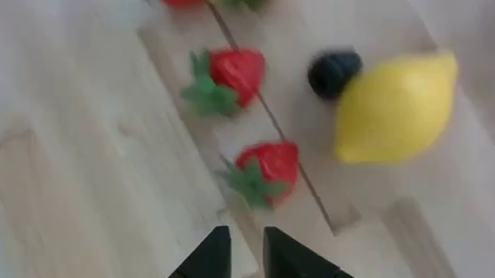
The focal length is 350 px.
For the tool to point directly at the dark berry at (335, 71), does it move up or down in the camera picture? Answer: In image space, the end effector points at the dark berry at (335, 71) after moving up.
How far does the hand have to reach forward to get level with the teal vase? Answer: The camera can't see the teal vase from here.
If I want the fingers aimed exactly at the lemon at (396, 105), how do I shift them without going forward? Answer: The gripper is lined up with the lemon at (396, 105) once it moves 6.0 cm to the right and 3.7 cm up.
